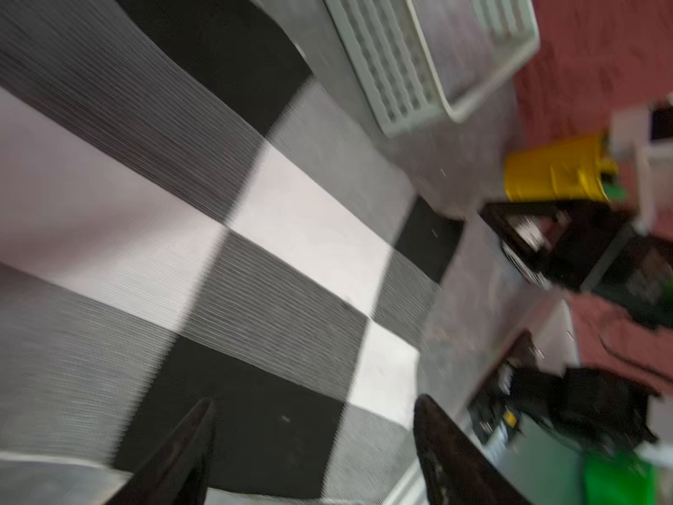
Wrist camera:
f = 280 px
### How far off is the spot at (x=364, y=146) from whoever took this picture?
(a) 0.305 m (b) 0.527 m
a

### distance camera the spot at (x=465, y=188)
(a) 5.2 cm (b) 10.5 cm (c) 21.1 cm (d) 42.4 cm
d

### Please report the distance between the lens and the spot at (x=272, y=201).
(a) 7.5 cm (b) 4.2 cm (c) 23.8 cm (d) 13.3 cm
c

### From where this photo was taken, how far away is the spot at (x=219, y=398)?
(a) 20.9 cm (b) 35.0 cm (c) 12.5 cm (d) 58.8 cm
a

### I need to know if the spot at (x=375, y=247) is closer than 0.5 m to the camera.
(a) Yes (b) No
a

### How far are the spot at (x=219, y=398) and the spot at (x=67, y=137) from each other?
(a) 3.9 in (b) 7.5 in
b

